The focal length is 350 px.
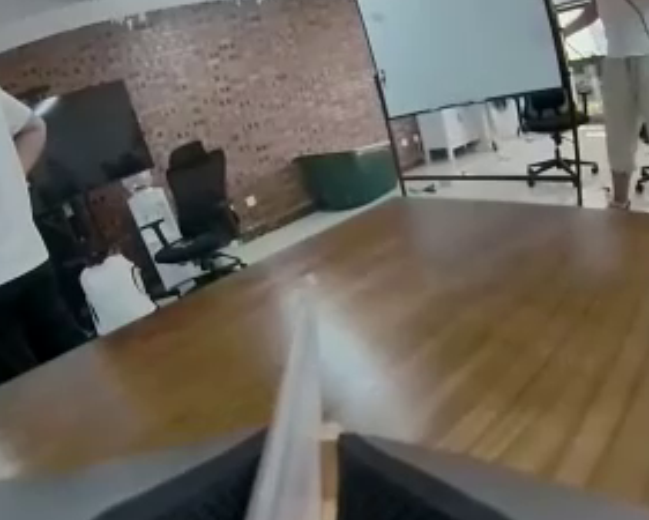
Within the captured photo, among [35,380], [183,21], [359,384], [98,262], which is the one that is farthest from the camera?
[183,21]

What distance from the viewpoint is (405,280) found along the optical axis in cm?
40.3

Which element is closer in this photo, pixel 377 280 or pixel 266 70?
pixel 377 280

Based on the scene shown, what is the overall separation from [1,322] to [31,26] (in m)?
3.224

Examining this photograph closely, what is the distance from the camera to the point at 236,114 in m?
3.324

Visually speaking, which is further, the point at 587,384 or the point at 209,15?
the point at 209,15

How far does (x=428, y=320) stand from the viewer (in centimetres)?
32.2

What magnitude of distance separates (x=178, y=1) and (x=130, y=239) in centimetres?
240.2

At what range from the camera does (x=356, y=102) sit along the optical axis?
4046mm

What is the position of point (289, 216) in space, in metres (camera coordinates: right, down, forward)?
(-0.382, -0.485, 3.809)

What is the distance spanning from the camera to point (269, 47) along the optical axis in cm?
336.1

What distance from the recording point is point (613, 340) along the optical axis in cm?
22.3

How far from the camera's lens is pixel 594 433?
0.167m

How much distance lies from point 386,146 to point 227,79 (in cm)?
183.0

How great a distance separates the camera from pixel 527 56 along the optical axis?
131.7cm

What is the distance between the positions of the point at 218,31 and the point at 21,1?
1.898 metres

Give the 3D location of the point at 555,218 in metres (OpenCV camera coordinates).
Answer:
(0.329, -0.057, 0.446)

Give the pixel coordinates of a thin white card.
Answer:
(294, 456)
